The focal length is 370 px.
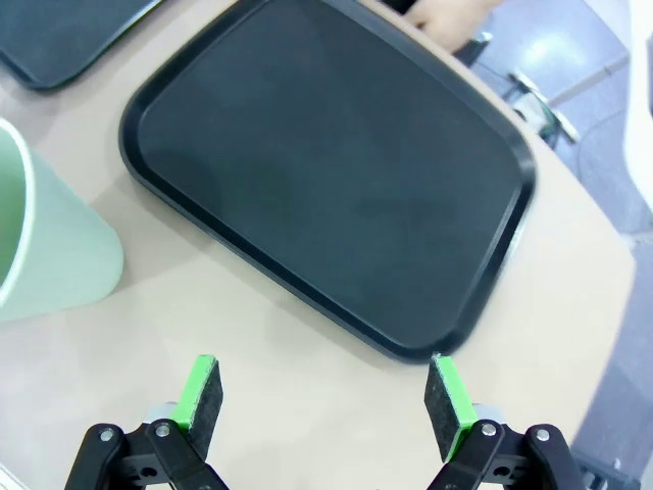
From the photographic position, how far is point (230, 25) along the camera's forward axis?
0.285 m

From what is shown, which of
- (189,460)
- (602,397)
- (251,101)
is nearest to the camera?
(189,460)

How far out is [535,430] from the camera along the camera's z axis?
0.264 feet

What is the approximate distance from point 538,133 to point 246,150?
1448mm

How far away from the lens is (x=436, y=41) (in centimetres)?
36.2

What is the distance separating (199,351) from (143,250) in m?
0.089

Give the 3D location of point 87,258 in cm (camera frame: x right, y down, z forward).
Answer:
(-13.0, 0.3, 17.0)

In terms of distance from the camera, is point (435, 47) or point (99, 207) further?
point (435, 47)

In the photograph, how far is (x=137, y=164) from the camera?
0.252 meters

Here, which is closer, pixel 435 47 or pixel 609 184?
pixel 435 47

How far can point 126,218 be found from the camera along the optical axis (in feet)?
0.845

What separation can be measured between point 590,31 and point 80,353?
9.103ft

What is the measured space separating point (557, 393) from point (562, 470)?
351mm

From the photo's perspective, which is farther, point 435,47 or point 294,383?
point 435,47

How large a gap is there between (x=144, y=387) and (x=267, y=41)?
0.314m

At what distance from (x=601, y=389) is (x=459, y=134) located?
171.8cm

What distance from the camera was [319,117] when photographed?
11.72 inches

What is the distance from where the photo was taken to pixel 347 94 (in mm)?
305

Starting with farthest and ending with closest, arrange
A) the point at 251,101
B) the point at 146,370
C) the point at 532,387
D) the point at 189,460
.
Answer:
the point at 532,387 → the point at 251,101 → the point at 146,370 → the point at 189,460

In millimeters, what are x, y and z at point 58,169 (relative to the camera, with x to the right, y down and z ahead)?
(-226, -70, 245)

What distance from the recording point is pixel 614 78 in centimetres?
158.8

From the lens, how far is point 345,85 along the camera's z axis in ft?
1.005

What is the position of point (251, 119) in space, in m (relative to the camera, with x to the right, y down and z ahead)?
(-0.062, -0.109, 0.285)
